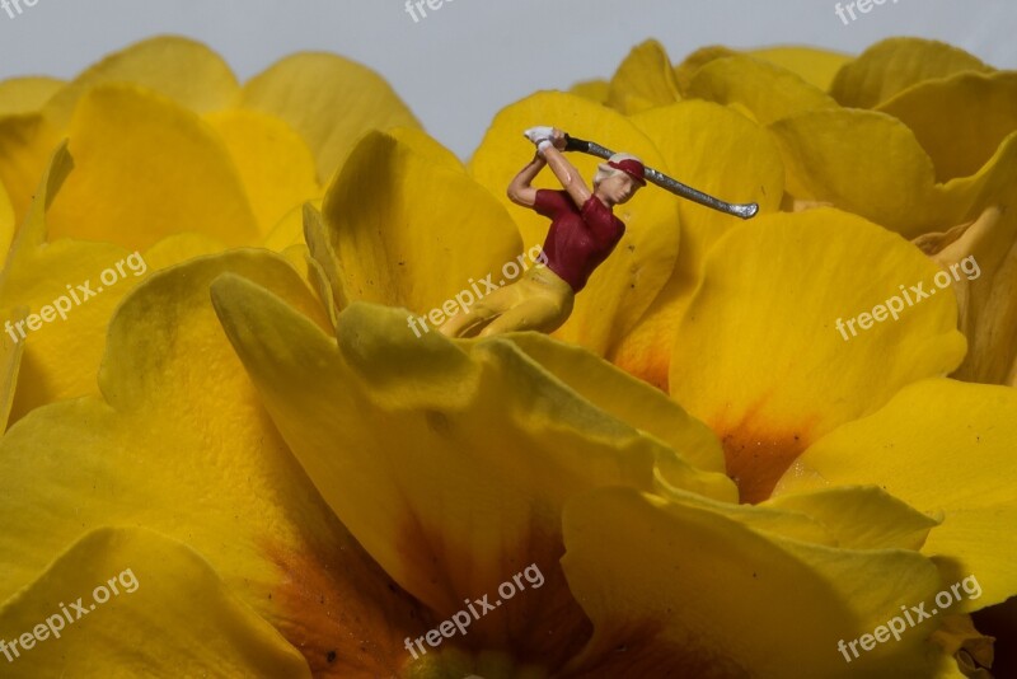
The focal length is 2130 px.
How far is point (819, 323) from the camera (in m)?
0.12
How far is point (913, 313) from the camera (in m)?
0.12
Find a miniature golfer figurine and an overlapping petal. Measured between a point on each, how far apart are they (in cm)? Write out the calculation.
Miniature golfer figurine: pixel (562, 242), depth ≈ 12.1 cm
Overlapping petal: pixel (446, 453), depth ≈ 10.8 cm
Gap in the image plane ≈ 1.3 cm
Depth gap = 12.1 − 10.8 = 1.3 cm
Straight-line distance = √(gap in the image plane² + depth gap²) = √(1.3² + 1.3²) = 1.8 cm
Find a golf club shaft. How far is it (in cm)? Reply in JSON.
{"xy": [669, 181], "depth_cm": 12.1}
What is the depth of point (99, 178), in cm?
14.2
